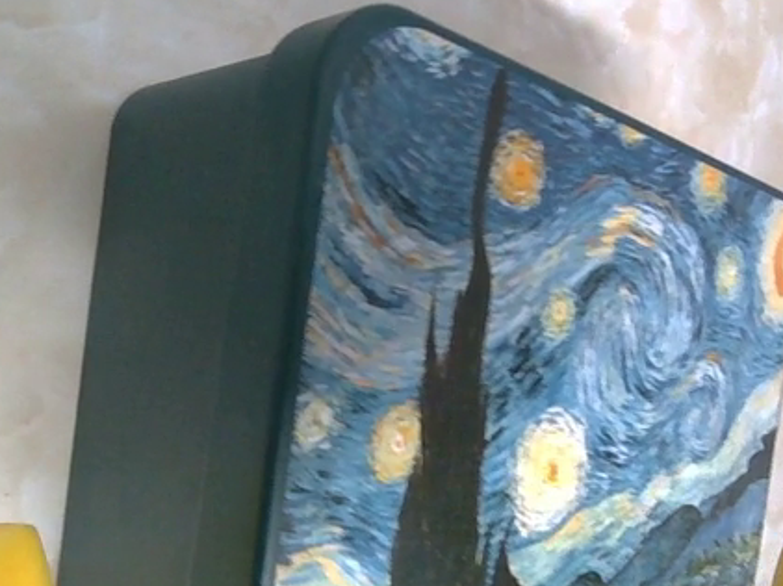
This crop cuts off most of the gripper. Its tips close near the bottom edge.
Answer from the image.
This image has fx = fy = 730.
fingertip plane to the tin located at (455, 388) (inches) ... 1.0
